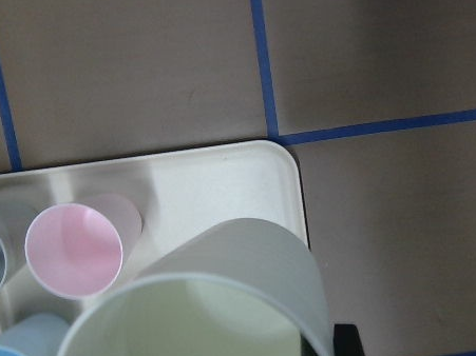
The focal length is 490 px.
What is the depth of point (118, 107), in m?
0.447
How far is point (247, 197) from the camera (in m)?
0.461
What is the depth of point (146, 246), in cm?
46.8
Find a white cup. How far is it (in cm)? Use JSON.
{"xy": [212, 320], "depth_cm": 20.3}
